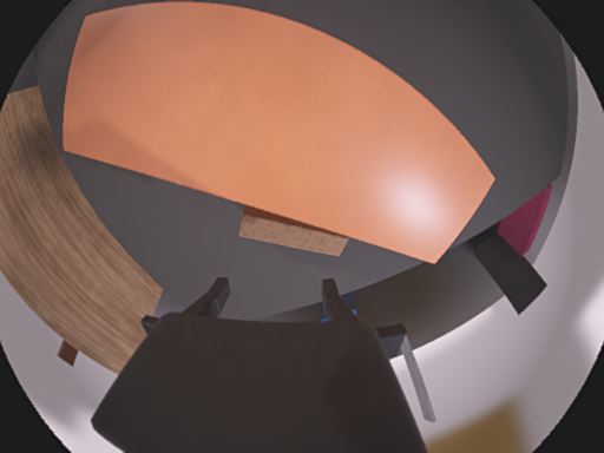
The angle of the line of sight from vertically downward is 35°.
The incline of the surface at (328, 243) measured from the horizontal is 0°.
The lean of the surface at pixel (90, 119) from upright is 90°.
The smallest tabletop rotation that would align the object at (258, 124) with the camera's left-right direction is 23°.
